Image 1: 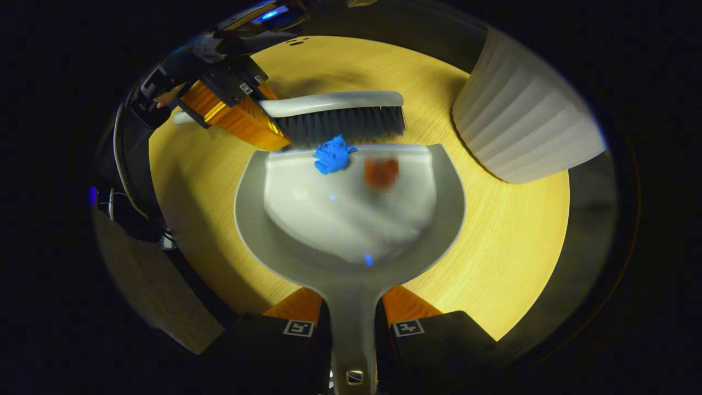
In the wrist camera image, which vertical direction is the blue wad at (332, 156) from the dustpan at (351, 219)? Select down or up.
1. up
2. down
1. up
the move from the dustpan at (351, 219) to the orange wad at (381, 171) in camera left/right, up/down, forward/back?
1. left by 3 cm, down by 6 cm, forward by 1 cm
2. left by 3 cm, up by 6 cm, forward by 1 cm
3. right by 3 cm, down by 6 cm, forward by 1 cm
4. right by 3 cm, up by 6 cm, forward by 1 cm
4. right by 3 cm, up by 6 cm, forward by 1 cm
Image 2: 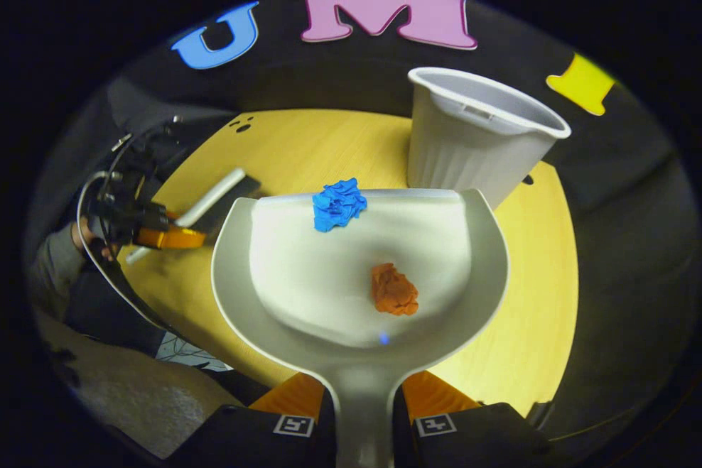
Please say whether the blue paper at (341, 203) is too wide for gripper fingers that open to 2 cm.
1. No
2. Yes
2. Yes
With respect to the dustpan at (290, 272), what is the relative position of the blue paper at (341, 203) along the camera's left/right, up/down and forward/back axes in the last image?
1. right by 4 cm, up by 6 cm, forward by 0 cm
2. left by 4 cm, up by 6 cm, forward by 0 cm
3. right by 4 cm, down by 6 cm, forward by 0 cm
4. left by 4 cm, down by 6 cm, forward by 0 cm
1. right by 4 cm, up by 6 cm, forward by 0 cm
